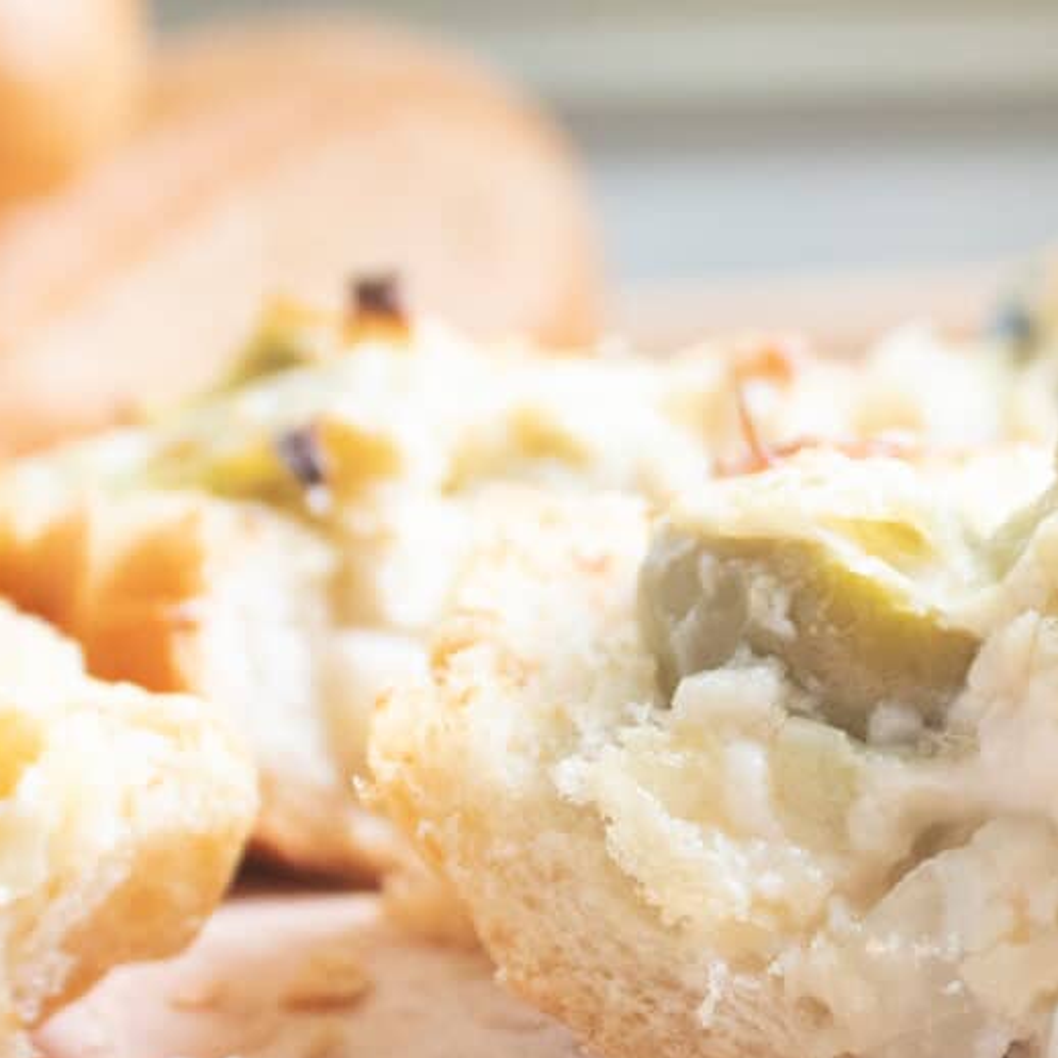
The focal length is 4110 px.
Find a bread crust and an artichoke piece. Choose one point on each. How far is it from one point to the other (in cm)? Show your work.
Bread crust: at (758, 1034), depth ≈ 22.4 cm
Artichoke piece: at (801, 623), depth ≈ 22.4 cm
Gap in the image plane ≈ 2.2 cm
Depth gap = 22.4 - 22.4 = 0.0 cm
Distance = √(gap in the image plane² + depth gap²) = √(2.2² + 0.0²) = 2.2 cm
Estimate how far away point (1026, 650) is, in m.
0.218
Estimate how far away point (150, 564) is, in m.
0.281
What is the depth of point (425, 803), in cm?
23.0
